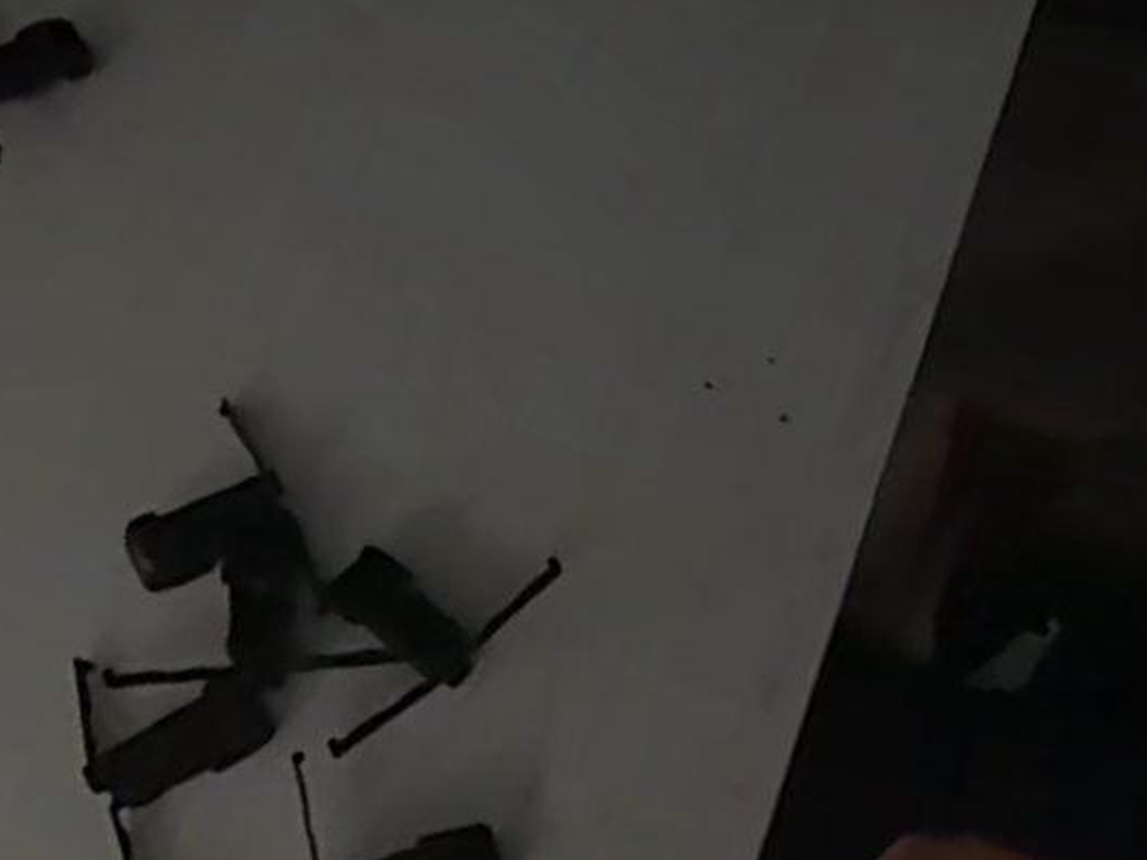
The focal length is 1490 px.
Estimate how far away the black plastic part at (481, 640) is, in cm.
43.7
